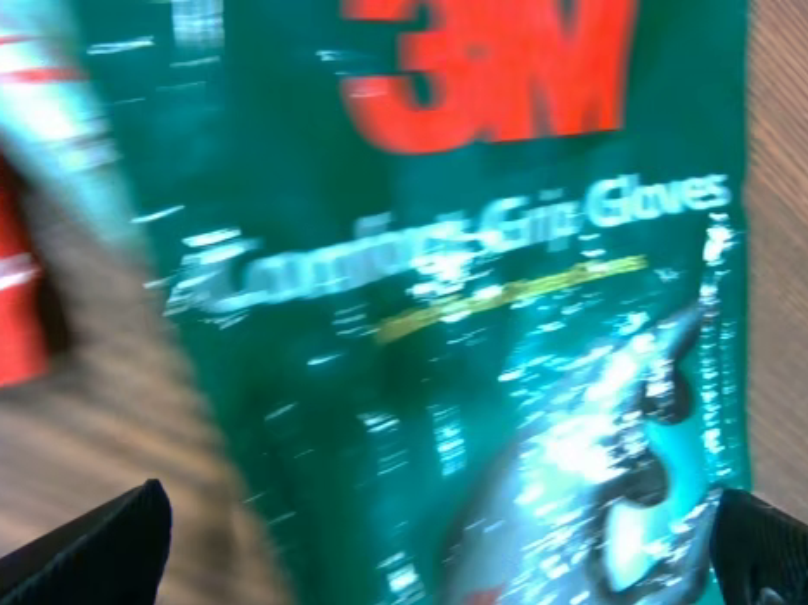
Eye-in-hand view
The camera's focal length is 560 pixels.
**Question:** How far in front of the tool tip does the green packet located at (436, 173) sit along the approach axis, ignoring sideways offset (inches)? No need to be exact. Answer in JSON.
**Answer:** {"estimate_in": 2}

**Question:** Which way and how far, horizontally and vertically, to line the fingers up with the green packet located at (436, 173) (inches)? No need to be exact. Answer in JSON. Positive means right and down.
**Answer:** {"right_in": 0, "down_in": -2}

